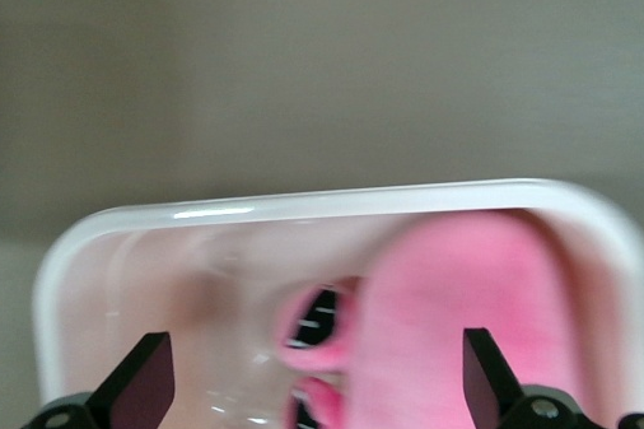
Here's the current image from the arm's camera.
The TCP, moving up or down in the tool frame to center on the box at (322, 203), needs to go 2.6 cm up.
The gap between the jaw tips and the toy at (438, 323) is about 13.2 cm.
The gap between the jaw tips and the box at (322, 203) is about 10.2 cm.
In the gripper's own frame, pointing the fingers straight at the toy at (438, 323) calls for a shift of 6.1 cm right and 4.6 cm down.
